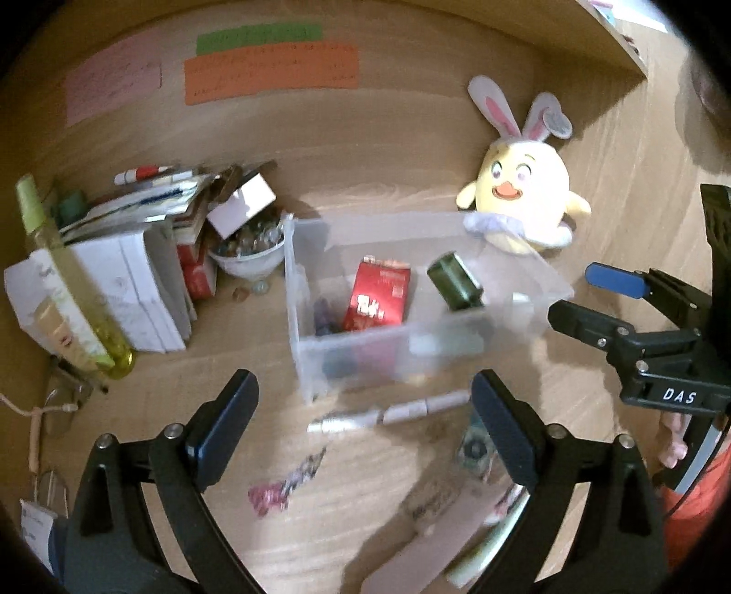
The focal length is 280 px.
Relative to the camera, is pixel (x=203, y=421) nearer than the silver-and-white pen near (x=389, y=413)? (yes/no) yes
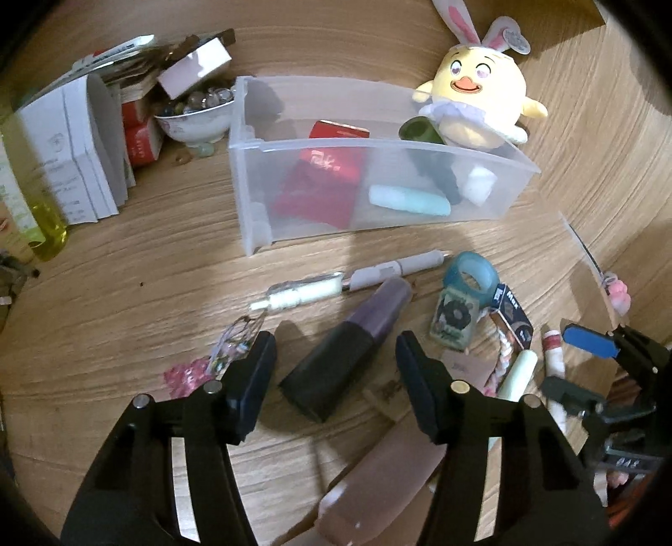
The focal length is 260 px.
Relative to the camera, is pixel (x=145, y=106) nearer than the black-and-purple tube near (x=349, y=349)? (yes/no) no
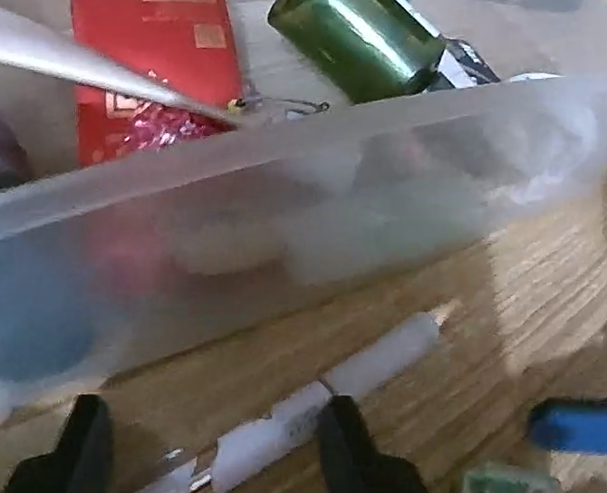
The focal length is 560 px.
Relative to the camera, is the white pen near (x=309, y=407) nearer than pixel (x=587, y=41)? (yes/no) yes
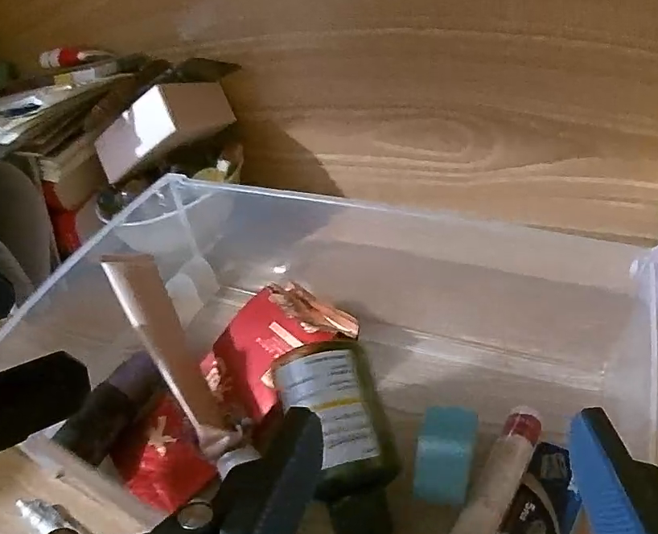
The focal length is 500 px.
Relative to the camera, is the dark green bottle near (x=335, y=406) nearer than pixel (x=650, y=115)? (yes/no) yes
